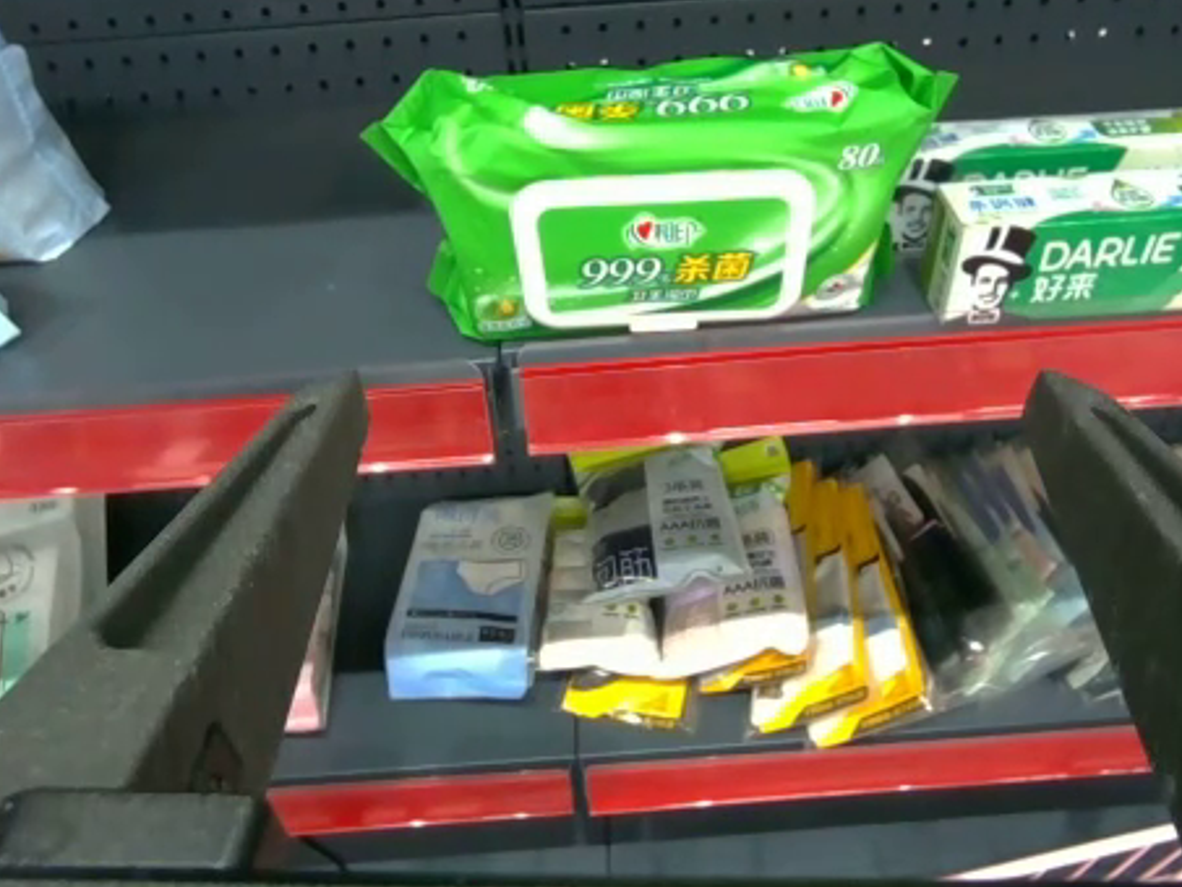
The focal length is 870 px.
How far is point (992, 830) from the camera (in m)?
0.920
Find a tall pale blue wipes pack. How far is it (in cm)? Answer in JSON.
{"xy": [463, 616], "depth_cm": 72.6}
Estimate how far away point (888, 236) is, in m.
0.393
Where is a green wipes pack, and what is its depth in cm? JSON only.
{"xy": [661, 196], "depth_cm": 32.4}
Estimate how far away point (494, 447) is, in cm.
39.2
